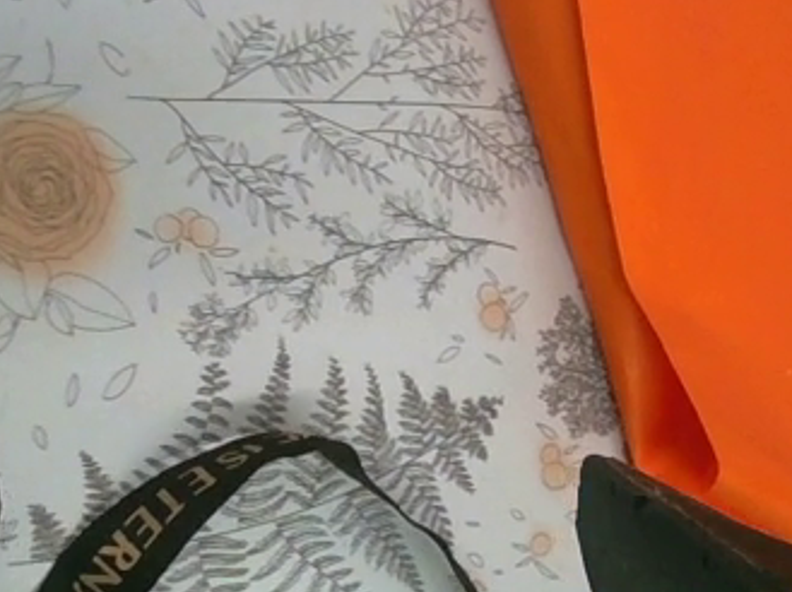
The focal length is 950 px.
**What lateral offset do the fingertips have to make up to be aligned with the lettered ribbon at (107, 559)? Answer in a sentence.**
It's 0.047m left.

**Euclidean distance, fingertips → the paper at (764, 85)? Answer in a sentence.**
The paper at (764, 85) is 0.263m away.

**Along the direction of approach, how far does the lettered ribbon at (107, 559) lie ahead of the tips? Tell me briefly.**
Close to 0.038m.

